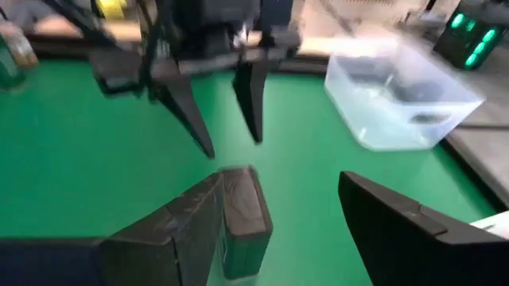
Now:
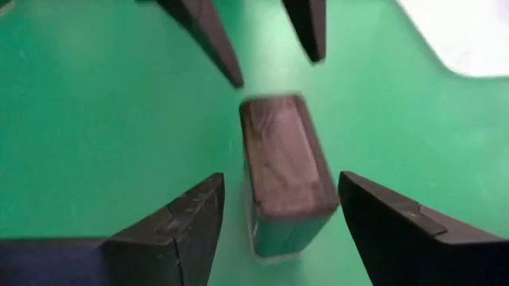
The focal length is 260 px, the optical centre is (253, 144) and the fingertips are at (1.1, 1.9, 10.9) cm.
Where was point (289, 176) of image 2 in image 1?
[246, 214]
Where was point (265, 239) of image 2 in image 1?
[230, 261]
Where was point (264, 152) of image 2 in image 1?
[231, 200]
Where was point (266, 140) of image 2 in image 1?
[232, 194]
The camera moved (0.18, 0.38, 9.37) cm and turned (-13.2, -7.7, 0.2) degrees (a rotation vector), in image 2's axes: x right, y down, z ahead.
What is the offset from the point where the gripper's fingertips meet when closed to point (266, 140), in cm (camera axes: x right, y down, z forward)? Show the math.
In image 1: (232, 194)
Lens distortion: small
Without the rotation = (232, 194) rotated by (13.2, 7.7, -0.2) degrees = (267, 133)
Parallax in y = 133 − 140 = -7 px, too small to triangulate
Depth ≈ 9.6 cm
Right of the camera = (x − centre x) × depth / focal length = (266 − 253) × 9.6 / 260 = 0.5 cm
Down from the camera = (y − centre y) × depth / focal length = (140 − 144) × 9.6 / 260 = -0.1 cm
From the fingertips = (right, down, depth) − fingertips = (0.5, -0.1, 9.6) − (1.1, 1.9, 10.9) = (-0.6, -2.0, -1.3) cm
Between the fingers? no
